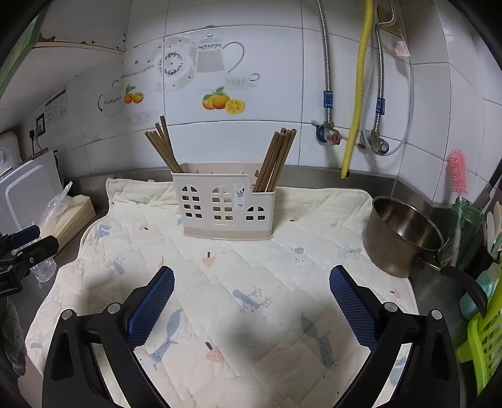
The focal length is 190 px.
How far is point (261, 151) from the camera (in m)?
0.45
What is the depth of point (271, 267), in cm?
32.7
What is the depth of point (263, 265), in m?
0.33
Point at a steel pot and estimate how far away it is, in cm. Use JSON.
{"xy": [400, 237], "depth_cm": 24.6}
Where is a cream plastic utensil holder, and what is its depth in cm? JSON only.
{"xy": [218, 206], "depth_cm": 35.4}
